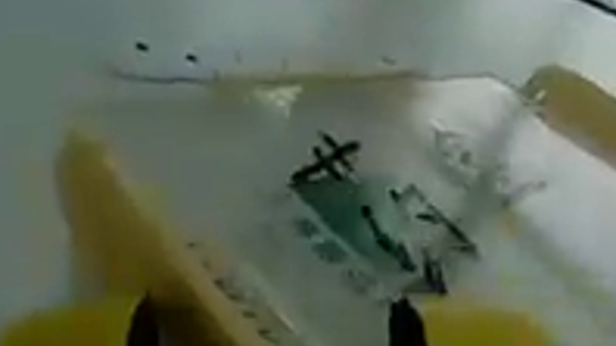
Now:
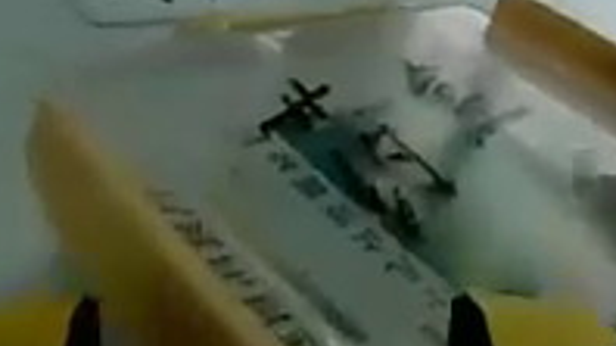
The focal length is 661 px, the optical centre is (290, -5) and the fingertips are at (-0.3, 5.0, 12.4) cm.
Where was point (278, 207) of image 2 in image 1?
[303, 258]
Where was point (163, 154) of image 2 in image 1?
[191, 197]
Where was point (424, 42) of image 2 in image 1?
[450, 110]
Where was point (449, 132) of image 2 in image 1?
[473, 197]
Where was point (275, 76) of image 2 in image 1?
[306, 129]
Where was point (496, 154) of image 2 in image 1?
[519, 220]
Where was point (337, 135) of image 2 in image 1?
[365, 192]
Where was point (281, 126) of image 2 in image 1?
[311, 177]
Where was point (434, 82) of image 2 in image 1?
[459, 149]
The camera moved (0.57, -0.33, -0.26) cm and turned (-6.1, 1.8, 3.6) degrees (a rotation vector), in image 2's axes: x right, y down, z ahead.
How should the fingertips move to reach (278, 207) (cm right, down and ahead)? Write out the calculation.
Same point in image 1: (303, 258)
Lens distortion: too large to triangulate
Depth ≈ 15.2 cm
Right of the camera = (x − centre x) × depth ÷ focal length = (278 − 290) × 15.2 ÷ 661 = -0.3 cm
Down from the camera = (y − centre y) × depth ÷ focal length = (207 − (-5)) × 15.2 ÷ 661 = 4.9 cm
Offset = (right, down, depth) − fingertips = (-0.3, 4.9, 15.2) − (-0.3, 5.0, 12.4) = (0.0, -0.1, 2.8) cm
Would the fingertips close on that exact spot? no
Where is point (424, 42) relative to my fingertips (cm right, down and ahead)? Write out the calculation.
Same point in image 1: (450, 110)
Lens distortion: too large to triangulate
Depth ≈ 25.3 cm
Right of the camera = (x − centre x) × depth ÷ focal length = (424 − 290) × 25.3 ÷ 661 = 5.1 cm
Down from the camera = (y − centre y) × depth ÷ focal length = (42 − (-5)) × 25.3 ÷ 661 = 1.8 cm
Offset = (right, down, depth) − fingertips = (5.1, 1.8, 25.3) − (-0.3, 5.0, 12.4) = (5.4, -3.2, 12.9) cm
Would the fingertips close on that exact spot? no
